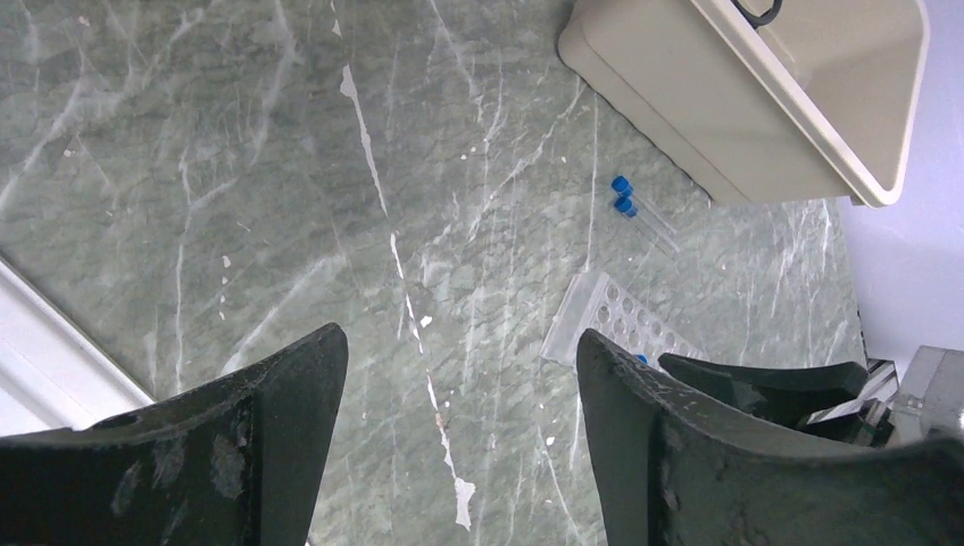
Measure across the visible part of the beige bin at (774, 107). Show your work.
Physical size ≈ 25.3 cm
Edge pixels: (611, 103), (915, 103)
Apparent size = 915 - 611 = 304 px
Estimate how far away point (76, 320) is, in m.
0.24
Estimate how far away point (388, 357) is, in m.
0.32
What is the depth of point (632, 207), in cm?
43.0
